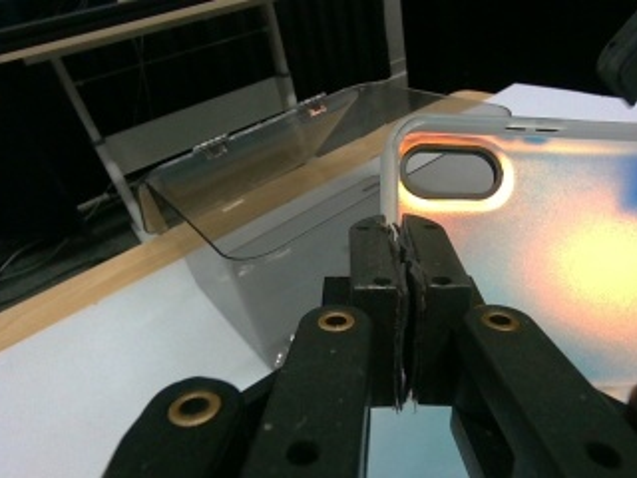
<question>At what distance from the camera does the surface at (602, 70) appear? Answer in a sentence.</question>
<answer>The distance from the camera to the surface at (602, 70) is 6.2 inches.</answer>
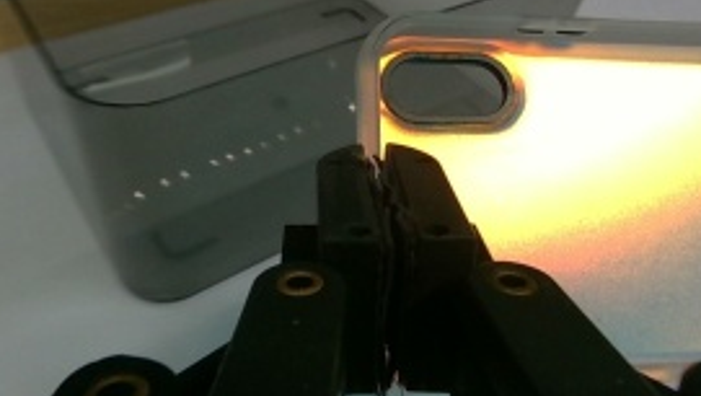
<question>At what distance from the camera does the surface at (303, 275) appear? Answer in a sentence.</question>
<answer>The distance from the camera to the surface at (303, 275) is 2.9 inches.</answer>
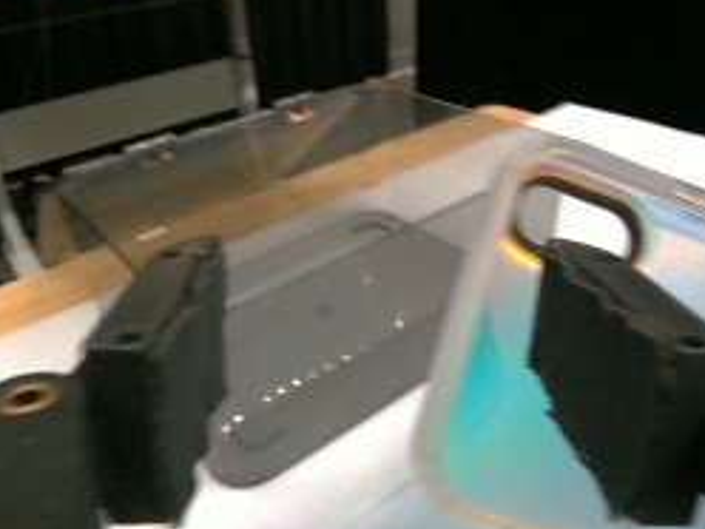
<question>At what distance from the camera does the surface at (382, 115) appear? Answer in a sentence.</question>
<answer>The distance from the camera to the surface at (382, 115) is 17.2 inches.</answer>
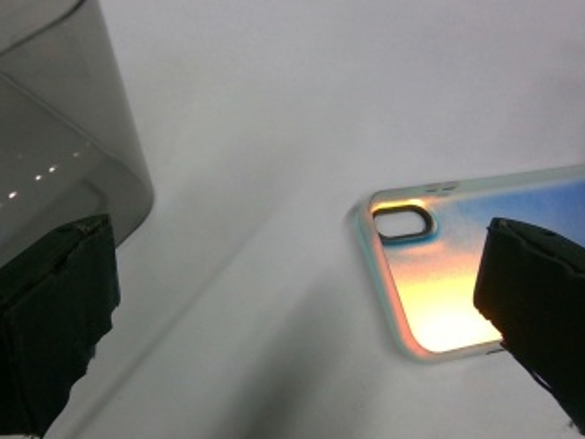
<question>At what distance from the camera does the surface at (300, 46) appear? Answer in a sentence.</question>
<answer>The distance from the camera to the surface at (300, 46) is 9.5 inches.</answer>
